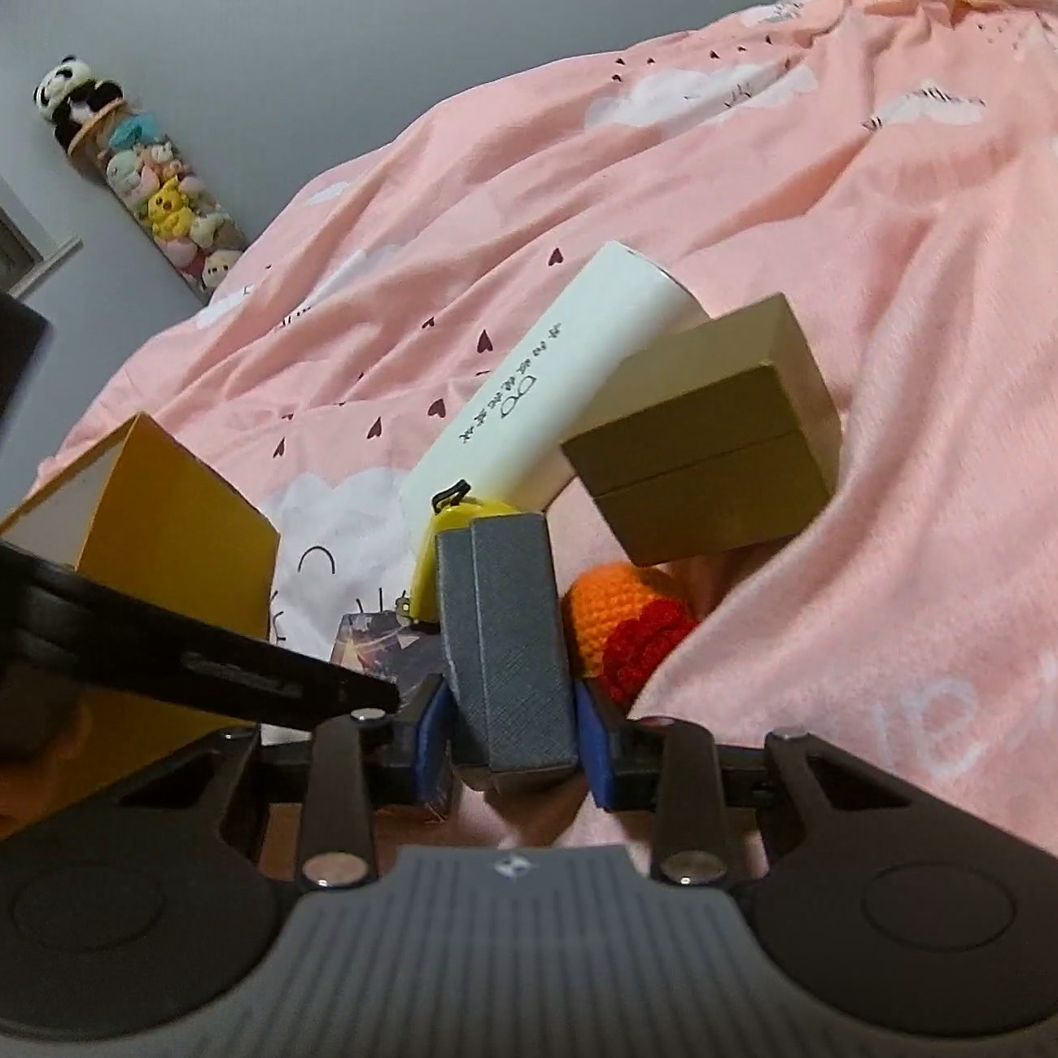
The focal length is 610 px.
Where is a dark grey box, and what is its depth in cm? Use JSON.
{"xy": [505, 643], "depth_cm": 13.6}
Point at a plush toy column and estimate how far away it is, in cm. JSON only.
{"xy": [143, 179], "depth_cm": 146.6}
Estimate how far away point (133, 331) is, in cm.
160.3
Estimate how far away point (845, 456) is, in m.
0.127
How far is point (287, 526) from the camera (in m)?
0.316
